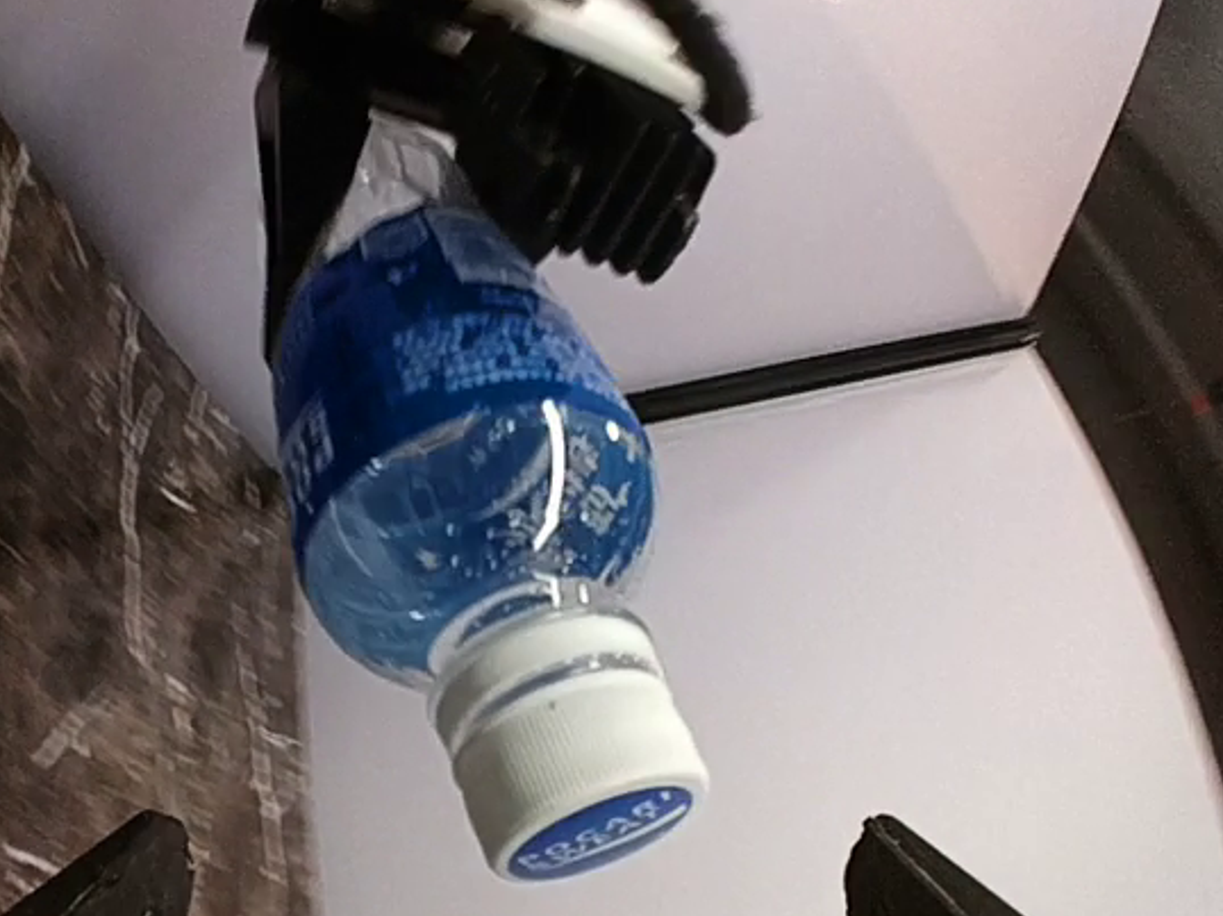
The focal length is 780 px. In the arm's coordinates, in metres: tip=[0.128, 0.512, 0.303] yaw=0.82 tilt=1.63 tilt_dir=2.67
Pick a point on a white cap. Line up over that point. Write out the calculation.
White cap: at (564, 733)
Spot straight below the gripper: (518, 869)
Error right in the picture ≈ -0.022 m (measured parallel to the ground, though from here the point appears right of the landing spot)
Error up in the picture ≈ -0.006 m (measured parallel to the ground, though from here the point appears above the landing spot)
Picture right, in the arm's axes = (cos(yaw), sin(yaw)) = (cos(0.82), sin(0.82)) = (0.682, 0.731)
Picture up, in the arm's axes = (-sin(yaw), cos(yaw)) = (-0.731, 0.682)
Move = error right × picture right + error up × picture up = -0.022 × (0.682, 0.731) + (-0.006) × (-0.731, 0.682) = (-0.011, -0.020) m
Goal = tip + move = (0.128, 0.512) + (-0.011, -0.020) = (0.117, 0.492) m
Distance to move = √((-0.011)² + (-0.020)²) = 0.023 m
Lined up before the move (within 0.02 m)? 0.023 ≥ 0.02, so no
